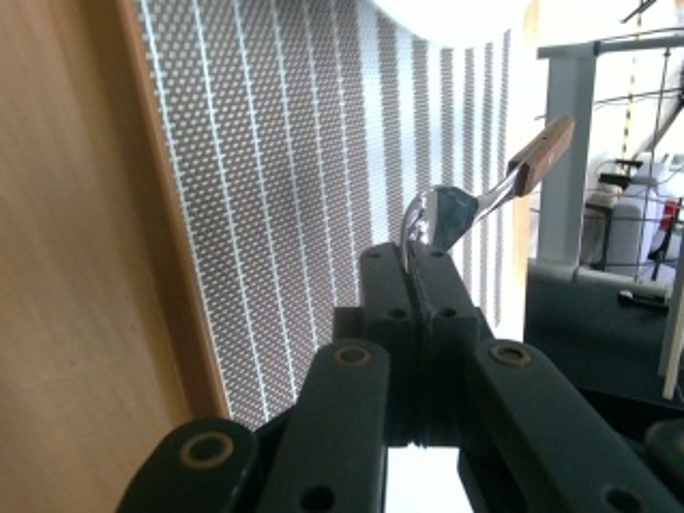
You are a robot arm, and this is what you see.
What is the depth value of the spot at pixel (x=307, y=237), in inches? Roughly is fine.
6

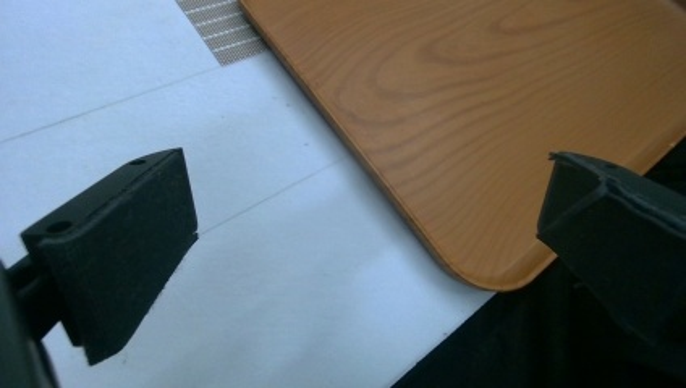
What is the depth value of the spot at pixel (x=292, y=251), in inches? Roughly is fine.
7

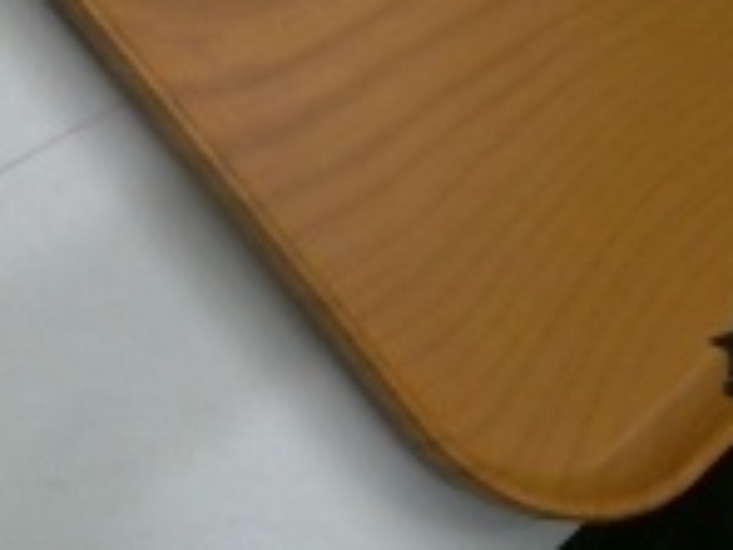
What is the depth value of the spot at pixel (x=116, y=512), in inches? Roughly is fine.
6

